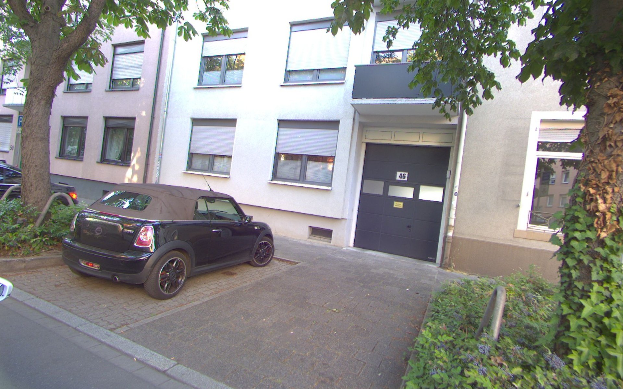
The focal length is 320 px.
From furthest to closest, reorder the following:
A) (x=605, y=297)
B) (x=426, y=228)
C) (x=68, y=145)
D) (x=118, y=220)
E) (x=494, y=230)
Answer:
(x=68, y=145) > (x=426, y=228) > (x=494, y=230) > (x=118, y=220) > (x=605, y=297)

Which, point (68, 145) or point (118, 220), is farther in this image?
point (68, 145)

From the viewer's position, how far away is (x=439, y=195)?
8.70 m

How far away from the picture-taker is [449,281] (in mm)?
6690

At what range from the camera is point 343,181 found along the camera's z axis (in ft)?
29.8

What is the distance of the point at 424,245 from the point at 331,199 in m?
2.84

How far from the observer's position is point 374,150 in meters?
9.48

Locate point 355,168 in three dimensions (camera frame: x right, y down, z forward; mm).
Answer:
(1226, -962, 9240)

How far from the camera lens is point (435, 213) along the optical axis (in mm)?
8705

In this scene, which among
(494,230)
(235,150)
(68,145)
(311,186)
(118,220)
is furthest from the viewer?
(68,145)

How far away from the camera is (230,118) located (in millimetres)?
10878

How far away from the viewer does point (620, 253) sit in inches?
83.7

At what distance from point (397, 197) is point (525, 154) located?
10.5 ft

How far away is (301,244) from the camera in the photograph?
9.19 meters

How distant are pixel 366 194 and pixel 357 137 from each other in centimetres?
163

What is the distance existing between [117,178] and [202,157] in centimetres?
441

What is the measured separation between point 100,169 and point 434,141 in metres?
13.4

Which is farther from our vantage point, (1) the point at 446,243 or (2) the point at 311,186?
(2) the point at 311,186

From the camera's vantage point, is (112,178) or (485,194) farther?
(112,178)

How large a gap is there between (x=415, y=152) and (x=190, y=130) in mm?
7939

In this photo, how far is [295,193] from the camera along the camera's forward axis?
9.73 meters

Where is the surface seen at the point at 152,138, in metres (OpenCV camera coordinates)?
(-6.18, -2.42, 12.39)

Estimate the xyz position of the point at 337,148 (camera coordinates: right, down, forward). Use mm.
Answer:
(703, -1500, 9177)
